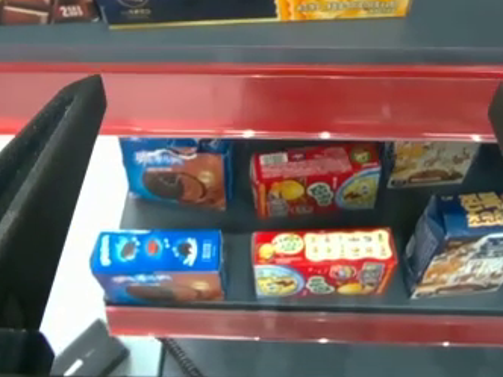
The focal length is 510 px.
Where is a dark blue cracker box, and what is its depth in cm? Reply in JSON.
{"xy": [155, 265], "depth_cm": 51.4}
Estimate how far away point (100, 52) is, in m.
0.263
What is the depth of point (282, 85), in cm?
25.6
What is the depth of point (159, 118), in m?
0.271
